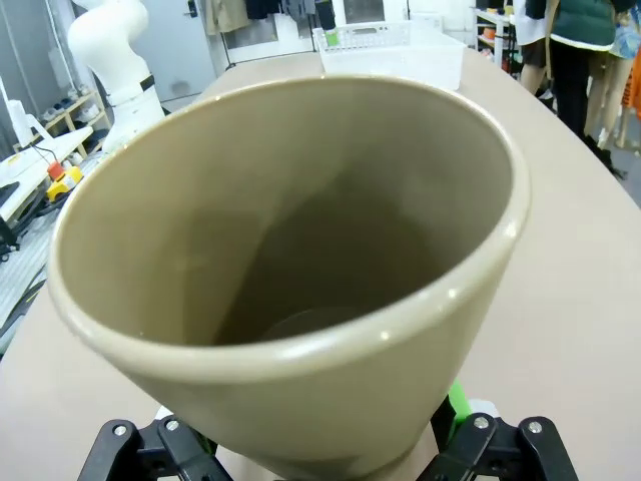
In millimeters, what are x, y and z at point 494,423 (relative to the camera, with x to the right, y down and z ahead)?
(48, 47, 88)

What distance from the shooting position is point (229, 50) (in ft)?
11.109

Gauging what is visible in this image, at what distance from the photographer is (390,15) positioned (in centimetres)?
304.5

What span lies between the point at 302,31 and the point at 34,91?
103.83 inches

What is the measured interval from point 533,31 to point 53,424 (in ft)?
7.216

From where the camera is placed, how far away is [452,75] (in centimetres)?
47.7

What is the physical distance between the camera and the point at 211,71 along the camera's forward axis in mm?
3237

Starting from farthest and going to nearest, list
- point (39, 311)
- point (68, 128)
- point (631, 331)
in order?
1. point (68, 128)
2. point (39, 311)
3. point (631, 331)

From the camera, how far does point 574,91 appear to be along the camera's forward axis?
4.269 ft

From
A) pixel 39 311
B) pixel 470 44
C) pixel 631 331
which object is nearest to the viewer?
pixel 631 331

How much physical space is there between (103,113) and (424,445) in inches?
138.37

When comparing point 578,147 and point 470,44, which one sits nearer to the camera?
point 578,147

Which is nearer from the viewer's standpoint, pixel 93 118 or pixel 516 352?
pixel 516 352

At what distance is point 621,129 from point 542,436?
2.847 m

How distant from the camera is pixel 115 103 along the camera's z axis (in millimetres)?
656

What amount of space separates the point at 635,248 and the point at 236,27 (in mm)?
3806

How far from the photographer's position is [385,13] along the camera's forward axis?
3.053 meters

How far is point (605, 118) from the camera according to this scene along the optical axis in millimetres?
1465

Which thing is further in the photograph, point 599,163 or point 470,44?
point 470,44

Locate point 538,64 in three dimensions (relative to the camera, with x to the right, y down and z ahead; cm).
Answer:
(119.5, -106.3, 158.1)

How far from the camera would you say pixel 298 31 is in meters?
3.268

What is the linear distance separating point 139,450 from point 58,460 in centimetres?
16.8

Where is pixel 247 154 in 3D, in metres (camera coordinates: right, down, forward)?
(-0.025, -0.033, 0.115)
